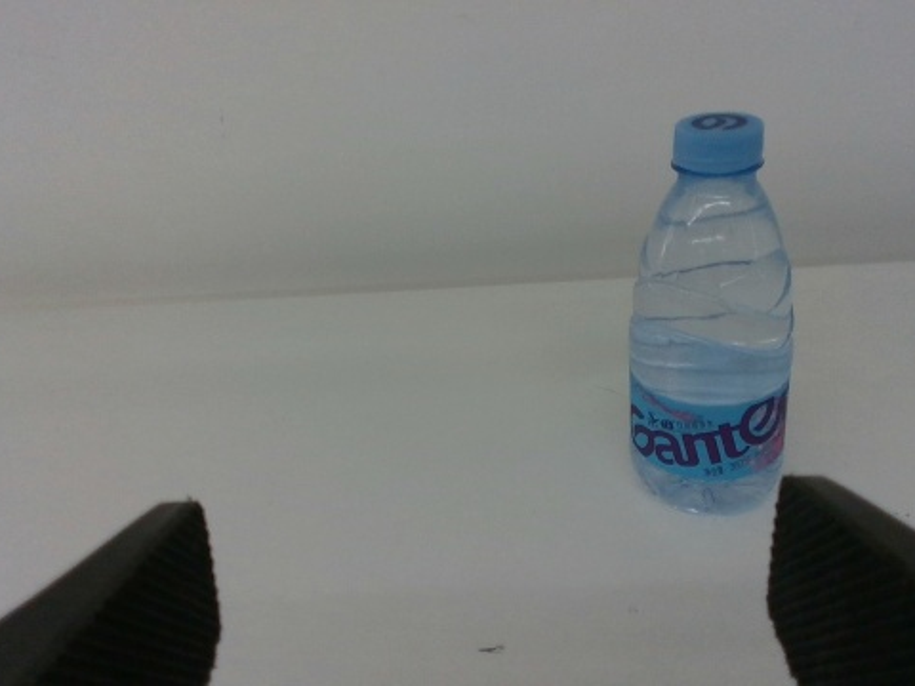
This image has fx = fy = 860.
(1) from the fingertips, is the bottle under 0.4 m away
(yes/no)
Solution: Yes.
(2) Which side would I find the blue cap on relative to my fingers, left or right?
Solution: right
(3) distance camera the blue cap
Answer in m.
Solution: 0.307
